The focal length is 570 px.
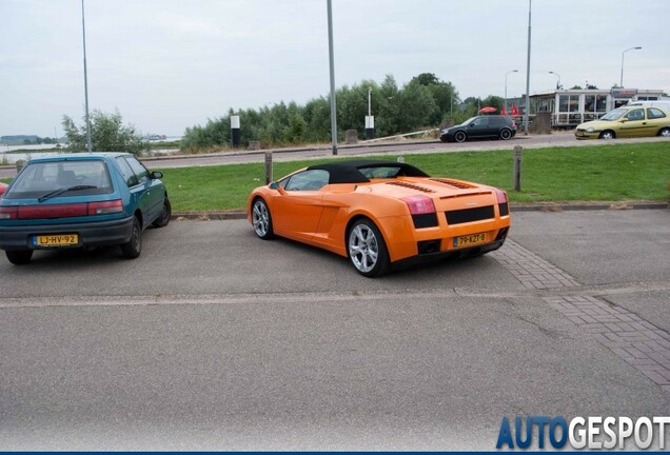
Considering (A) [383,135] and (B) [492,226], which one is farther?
(A) [383,135]

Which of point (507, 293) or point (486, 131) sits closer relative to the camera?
point (507, 293)

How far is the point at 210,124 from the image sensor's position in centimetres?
6162

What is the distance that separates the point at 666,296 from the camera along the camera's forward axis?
220 inches

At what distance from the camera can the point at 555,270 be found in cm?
667

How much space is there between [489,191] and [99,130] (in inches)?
1358

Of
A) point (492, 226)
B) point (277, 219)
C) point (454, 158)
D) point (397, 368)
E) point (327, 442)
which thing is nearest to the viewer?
point (327, 442)

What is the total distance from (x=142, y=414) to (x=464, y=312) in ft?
9.82

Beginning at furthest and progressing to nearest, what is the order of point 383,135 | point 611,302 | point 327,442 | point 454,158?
point 383,135 > point 454,158 > point 611,302 > point 327,442

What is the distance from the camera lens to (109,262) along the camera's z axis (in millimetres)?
7539

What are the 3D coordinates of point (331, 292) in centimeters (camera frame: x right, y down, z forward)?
(-4, 68, 602)

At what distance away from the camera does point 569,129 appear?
37531mm

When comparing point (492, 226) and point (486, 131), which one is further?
point (486, 131)

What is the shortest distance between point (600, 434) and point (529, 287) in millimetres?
3036

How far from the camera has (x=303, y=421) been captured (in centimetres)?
330

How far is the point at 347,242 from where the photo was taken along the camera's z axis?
6.83 meters

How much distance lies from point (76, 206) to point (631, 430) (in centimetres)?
630

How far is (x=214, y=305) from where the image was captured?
5613mm

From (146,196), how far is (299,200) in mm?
2499

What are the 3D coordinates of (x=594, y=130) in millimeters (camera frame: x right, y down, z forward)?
(10569, -3966, 23250)

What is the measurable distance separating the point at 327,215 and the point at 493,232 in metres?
2.02

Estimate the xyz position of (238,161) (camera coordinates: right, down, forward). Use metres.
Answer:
(-3.78, -2.58, 22.42)

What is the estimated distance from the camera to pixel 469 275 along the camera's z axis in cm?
654
